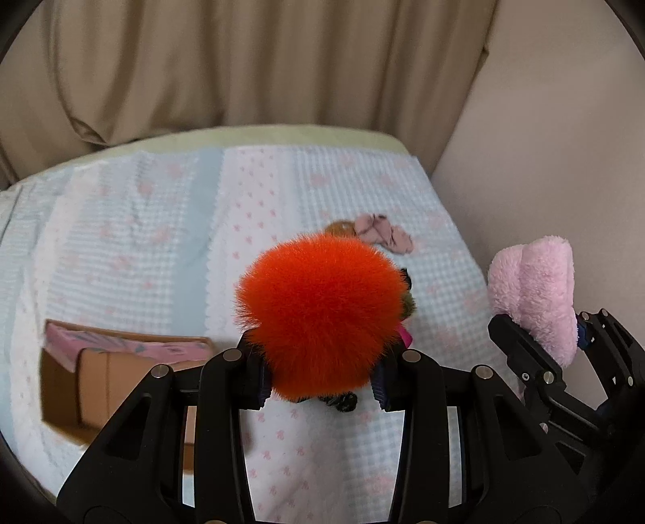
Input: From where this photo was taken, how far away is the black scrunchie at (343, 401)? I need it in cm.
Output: 25.5 centimetres.
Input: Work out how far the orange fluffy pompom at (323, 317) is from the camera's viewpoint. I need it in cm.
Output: 7.5 centimetres.
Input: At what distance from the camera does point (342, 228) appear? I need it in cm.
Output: 39.4 centimetres.
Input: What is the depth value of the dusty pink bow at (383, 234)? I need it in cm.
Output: 40.6 centimetres.
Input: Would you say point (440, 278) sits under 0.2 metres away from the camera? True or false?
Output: False.
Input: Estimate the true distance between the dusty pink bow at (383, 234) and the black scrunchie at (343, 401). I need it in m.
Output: 0.267 metres.
